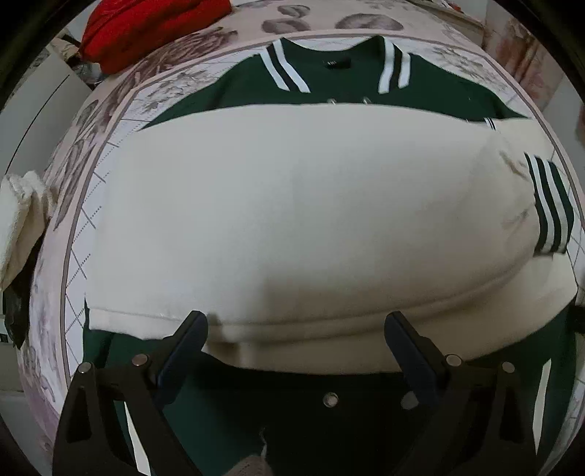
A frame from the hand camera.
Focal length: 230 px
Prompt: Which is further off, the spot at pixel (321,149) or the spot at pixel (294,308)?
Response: the spot at pixel (321,149)

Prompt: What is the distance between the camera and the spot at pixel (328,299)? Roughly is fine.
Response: about 137 millimetres

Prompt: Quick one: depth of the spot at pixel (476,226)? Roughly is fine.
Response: about 137 millimetres

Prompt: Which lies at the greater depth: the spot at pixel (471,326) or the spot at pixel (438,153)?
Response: the spot at pixel (438,153)

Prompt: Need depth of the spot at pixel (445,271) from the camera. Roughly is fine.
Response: about 133 millimetres

